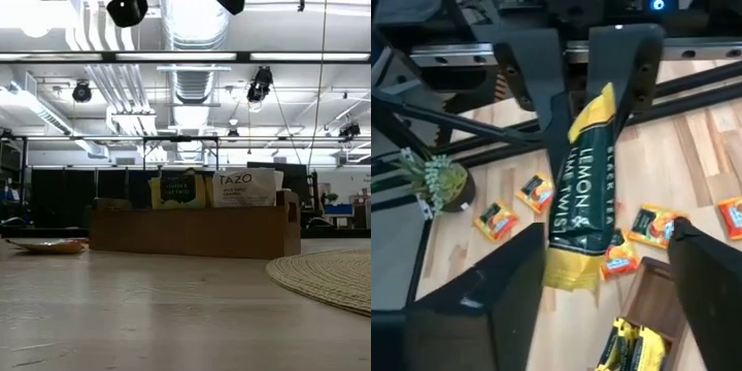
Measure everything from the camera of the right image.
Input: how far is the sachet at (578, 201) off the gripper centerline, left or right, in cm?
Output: left 1.1 cm
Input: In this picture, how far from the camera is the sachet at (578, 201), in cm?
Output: roughly 11.4 cm
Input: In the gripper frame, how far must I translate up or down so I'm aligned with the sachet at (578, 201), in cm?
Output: up 1.0 cm
